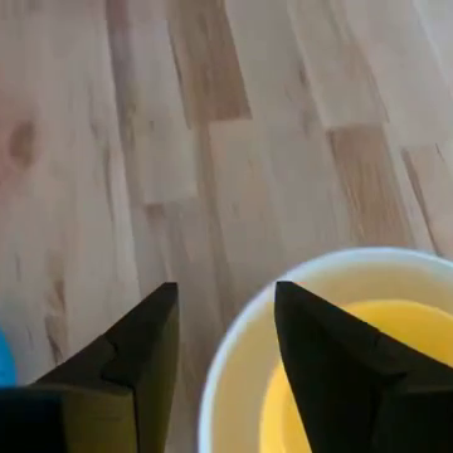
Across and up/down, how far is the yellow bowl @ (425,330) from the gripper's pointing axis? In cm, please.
9.7 cm to the right / 5.5 cm down
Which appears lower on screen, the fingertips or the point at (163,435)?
The point at (163,435)
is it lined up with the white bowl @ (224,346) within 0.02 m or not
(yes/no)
No
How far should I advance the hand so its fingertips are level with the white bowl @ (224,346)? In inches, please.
About 1.9 in
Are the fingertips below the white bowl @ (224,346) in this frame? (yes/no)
No
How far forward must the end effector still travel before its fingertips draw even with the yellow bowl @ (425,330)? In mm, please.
About 66 mm
